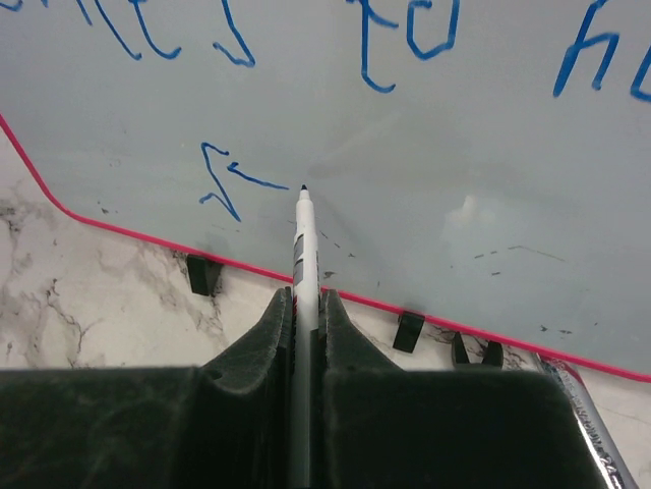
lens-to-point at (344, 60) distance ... 0.148 metres
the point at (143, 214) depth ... 0.264 metres
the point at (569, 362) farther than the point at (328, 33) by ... 0.090 metres
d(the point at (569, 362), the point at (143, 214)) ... 0.282 metres
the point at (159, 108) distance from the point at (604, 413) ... 0.293 metres
